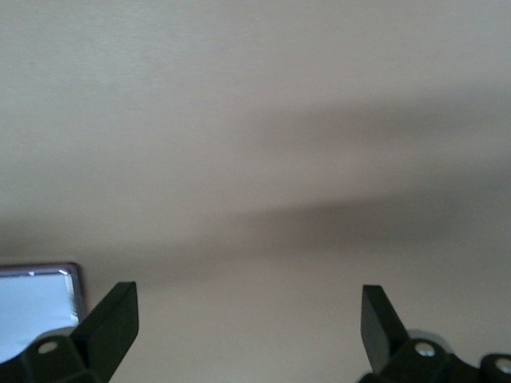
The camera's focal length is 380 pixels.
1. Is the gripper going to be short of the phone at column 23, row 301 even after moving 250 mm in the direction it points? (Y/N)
N
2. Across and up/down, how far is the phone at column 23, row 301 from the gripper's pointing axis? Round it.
Move 18 cm left and 7 cm down.
